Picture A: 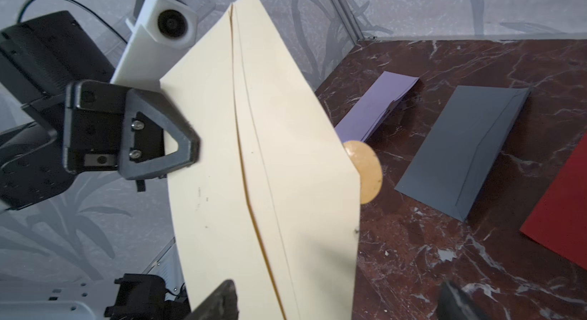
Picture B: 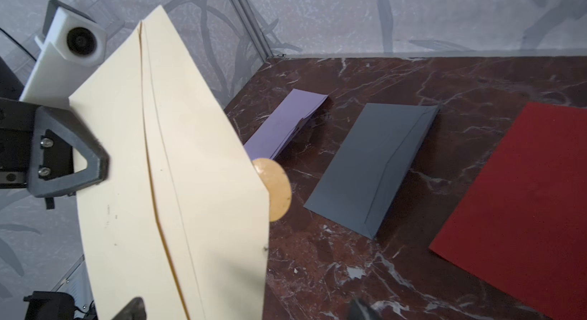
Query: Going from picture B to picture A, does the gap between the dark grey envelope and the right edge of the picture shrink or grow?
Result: Shrink.
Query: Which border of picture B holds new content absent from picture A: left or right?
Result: Right.
